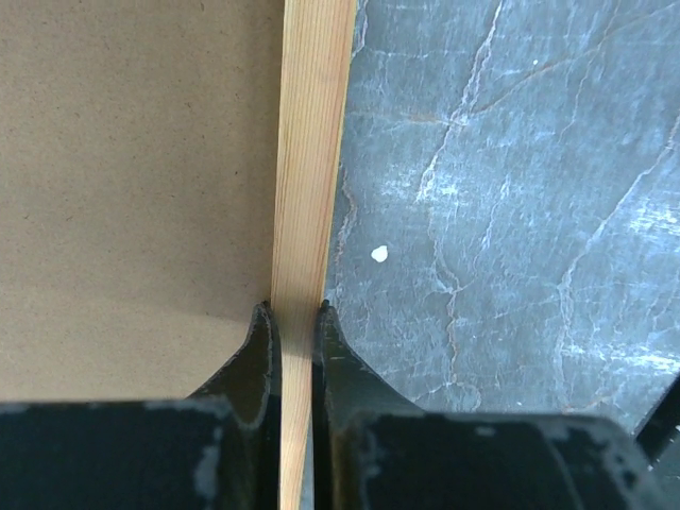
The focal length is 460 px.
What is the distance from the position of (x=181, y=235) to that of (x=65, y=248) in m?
0.047

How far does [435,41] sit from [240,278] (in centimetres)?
10.9

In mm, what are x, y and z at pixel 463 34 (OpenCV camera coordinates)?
(38, -68, 144)

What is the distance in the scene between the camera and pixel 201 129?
5.96 inches

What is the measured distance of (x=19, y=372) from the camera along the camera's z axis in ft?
0.665

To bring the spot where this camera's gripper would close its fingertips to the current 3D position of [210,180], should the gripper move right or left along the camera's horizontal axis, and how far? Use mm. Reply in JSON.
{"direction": "left", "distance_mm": 33}

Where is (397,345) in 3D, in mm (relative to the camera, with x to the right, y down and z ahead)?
(25, 40, 206)

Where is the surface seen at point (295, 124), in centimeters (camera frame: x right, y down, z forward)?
(-1.2, -3.4, 12.0)

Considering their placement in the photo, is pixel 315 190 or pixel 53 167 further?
pixel 53 167

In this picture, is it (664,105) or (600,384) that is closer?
(664,105)

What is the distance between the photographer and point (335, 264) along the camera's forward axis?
184 millimetres

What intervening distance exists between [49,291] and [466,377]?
0.187 meters

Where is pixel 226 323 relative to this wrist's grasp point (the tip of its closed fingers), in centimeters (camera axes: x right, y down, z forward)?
(-3.5, 1.0, 4.4)

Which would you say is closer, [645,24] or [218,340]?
[645,24]

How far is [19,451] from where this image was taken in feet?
0.098

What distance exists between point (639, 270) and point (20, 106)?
237mm

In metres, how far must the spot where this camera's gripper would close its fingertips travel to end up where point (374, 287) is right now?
0.050

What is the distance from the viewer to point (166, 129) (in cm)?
15.1

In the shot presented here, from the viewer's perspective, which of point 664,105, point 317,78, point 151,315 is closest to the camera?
point 317,78

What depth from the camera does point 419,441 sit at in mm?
33

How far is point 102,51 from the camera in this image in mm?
140

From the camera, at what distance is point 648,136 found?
16.4 centimetres

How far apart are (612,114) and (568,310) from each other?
8.2cm

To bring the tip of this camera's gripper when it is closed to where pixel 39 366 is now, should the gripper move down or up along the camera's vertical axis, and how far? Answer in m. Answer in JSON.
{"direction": "down", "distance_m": 0.032}

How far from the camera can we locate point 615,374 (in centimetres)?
22.0

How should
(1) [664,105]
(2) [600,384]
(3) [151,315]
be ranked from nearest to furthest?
(1) [664,105], (3) [151,315], (2) [600,384]

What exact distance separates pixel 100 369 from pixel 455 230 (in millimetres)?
167
